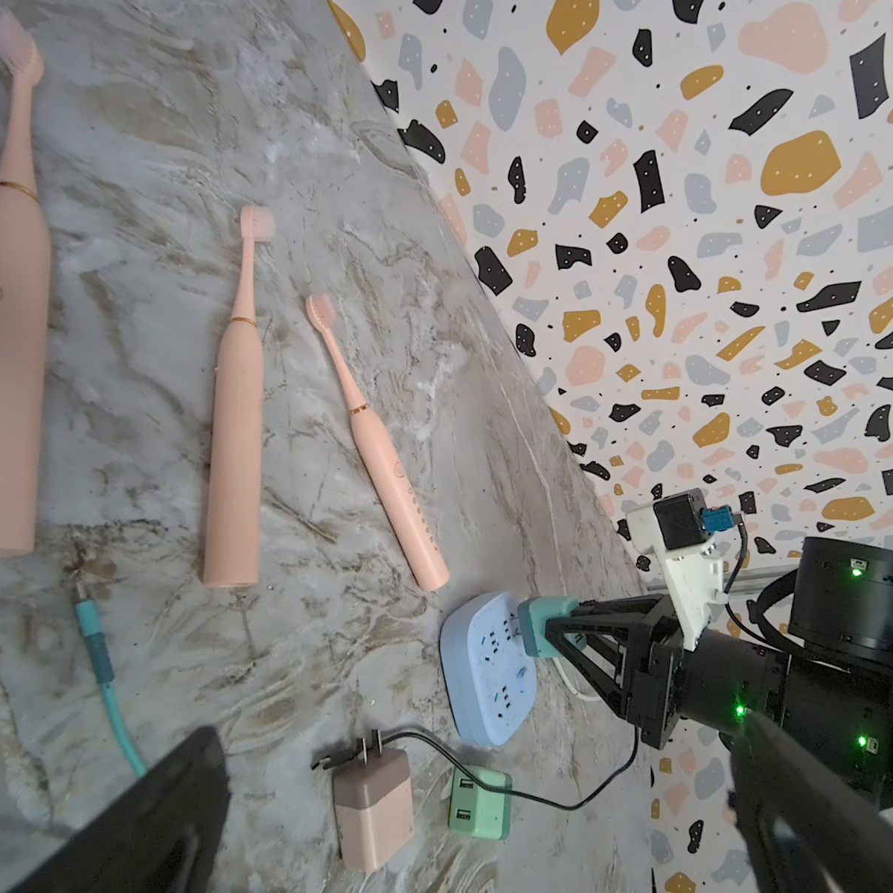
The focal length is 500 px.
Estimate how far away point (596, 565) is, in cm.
72.0
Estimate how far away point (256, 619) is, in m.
0.266
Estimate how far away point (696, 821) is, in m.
0.733
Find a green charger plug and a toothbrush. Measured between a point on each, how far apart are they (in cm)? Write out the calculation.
Green charger plug: pixel (477, 807), depth ≈ 35.0 cm
Toothbrush: pixel (368, 429), depth ≈ 34.5 cm
Gap in the image plane ≈ 25.8 cm
Depth gap = 35.0 - 34.5 = 0.5 cm
Straight-line distance = √(gap in the image plane² + depth gap²) = √(25.8² + 0.5²) = 25.8 cm
